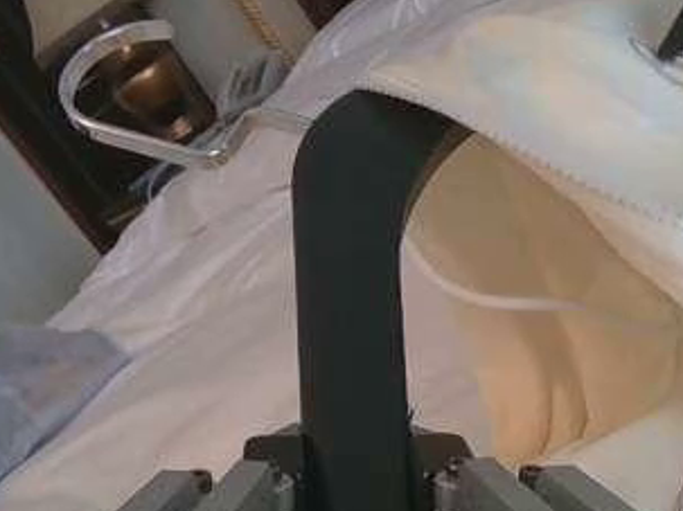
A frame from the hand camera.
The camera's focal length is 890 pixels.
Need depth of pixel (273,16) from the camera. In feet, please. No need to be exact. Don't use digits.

Eight feet

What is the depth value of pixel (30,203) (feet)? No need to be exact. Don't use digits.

Twelve feet

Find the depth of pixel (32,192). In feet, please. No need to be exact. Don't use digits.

Twelve feet

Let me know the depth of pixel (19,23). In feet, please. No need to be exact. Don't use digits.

Eleven feet

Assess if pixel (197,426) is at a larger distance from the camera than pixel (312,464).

Yes

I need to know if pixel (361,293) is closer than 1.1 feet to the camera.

Yes

